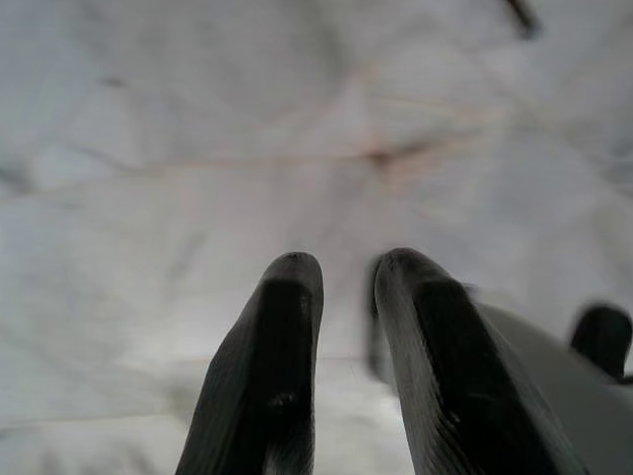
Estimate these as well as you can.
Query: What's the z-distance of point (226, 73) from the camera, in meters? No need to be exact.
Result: About 0.73 meters
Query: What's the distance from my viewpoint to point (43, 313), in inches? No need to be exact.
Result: About 29 inches
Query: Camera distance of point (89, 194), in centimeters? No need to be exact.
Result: About 73 centimeters
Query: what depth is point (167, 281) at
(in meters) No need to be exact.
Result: About 0.70 meters
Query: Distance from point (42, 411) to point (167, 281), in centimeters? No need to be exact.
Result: About 32 centimeters
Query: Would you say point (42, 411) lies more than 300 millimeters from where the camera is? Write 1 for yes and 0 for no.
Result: 1
